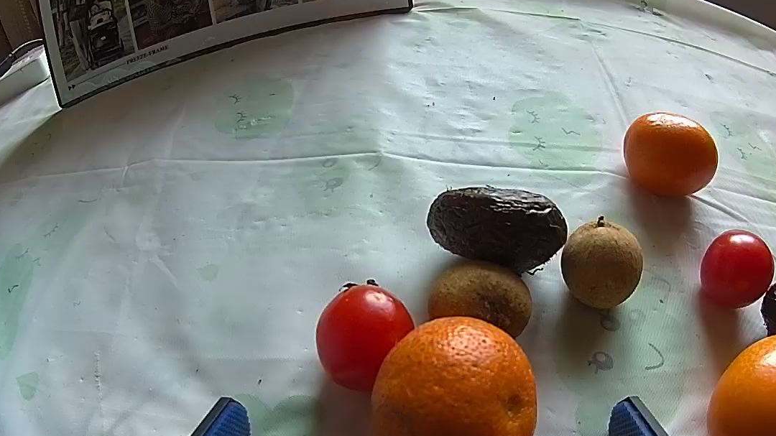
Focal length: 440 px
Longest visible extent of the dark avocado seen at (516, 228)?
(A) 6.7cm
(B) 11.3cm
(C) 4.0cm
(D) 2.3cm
(C) 4.0cm
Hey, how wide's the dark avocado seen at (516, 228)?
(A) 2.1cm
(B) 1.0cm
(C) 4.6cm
(A) 2.1cm
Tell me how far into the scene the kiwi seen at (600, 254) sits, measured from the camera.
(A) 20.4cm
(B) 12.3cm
(B) 12.3cm
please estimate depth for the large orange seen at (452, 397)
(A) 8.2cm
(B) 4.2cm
(A) 8.2cm
